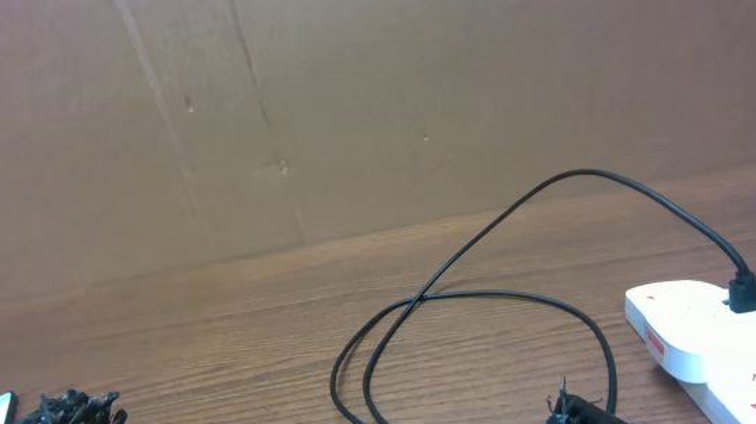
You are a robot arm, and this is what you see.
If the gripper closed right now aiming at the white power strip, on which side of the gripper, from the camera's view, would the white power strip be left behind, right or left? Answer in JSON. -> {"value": "right"}
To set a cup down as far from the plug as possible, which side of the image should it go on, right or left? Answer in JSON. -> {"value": "left"}
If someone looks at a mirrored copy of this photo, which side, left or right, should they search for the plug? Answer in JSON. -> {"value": "left"}
